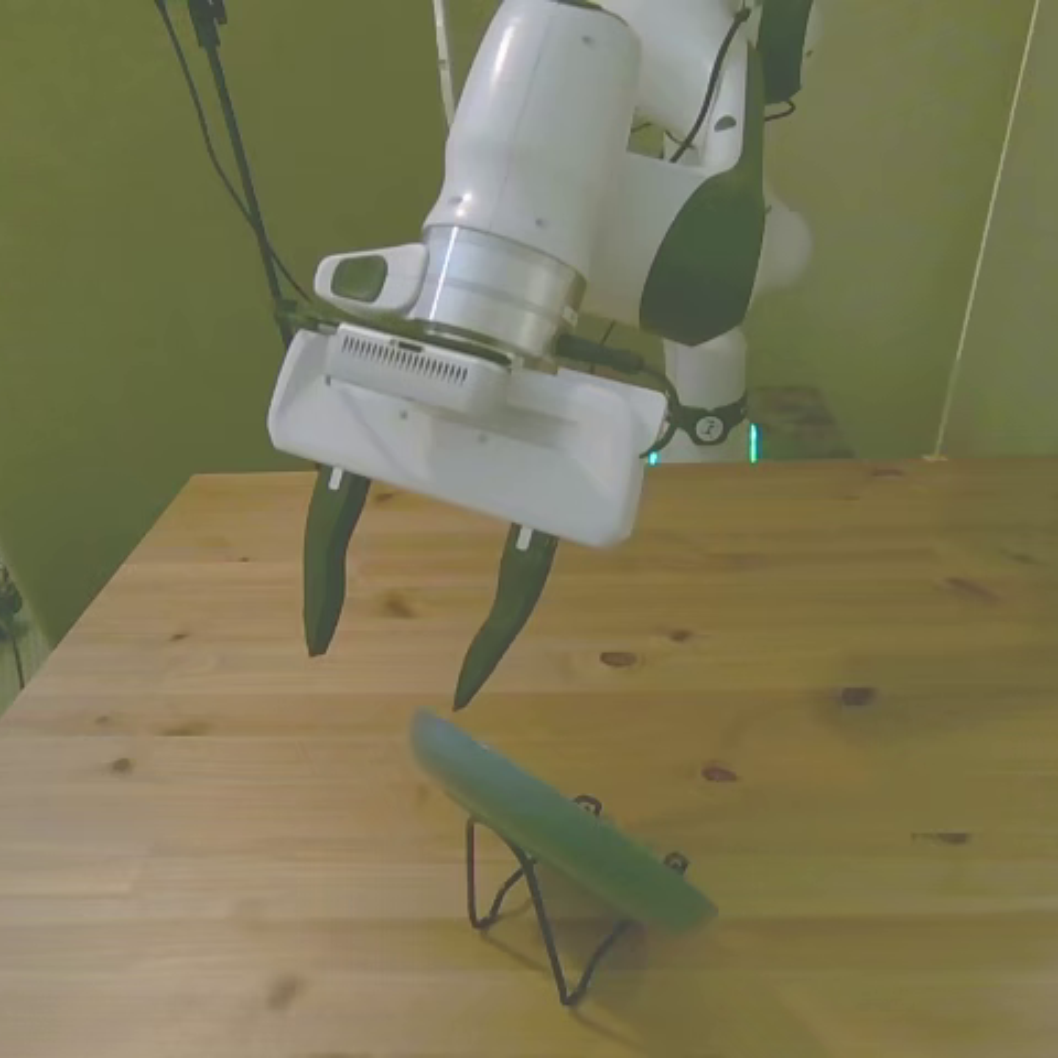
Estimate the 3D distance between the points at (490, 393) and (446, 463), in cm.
4.1
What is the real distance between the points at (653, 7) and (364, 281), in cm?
31.5
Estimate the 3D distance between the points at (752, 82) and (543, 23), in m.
0.21
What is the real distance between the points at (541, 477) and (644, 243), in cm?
15.4
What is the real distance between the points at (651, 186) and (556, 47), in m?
0.10
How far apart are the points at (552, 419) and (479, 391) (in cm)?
4.0
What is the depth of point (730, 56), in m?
0.56
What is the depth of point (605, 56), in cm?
39.4
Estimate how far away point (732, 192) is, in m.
0.47
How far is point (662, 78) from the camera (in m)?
0.59
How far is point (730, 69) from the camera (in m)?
0.55
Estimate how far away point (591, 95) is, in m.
0.39
